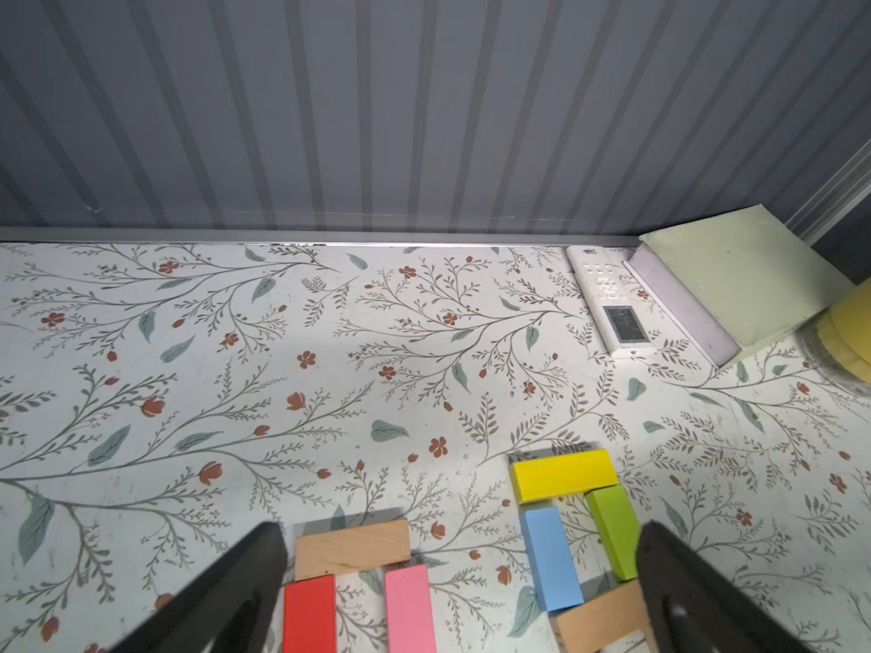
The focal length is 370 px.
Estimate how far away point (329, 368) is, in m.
0.342
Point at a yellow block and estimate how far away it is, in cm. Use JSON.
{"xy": [571, 474], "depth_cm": 31.1}
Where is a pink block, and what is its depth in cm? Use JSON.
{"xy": [409, 614], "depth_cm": 23.7}
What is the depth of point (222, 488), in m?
0.272
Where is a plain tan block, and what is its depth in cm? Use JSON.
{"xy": [354, 549], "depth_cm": 25.3}
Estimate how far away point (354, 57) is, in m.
0.338
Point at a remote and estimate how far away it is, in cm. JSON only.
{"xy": [622, 334], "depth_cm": 40.8}
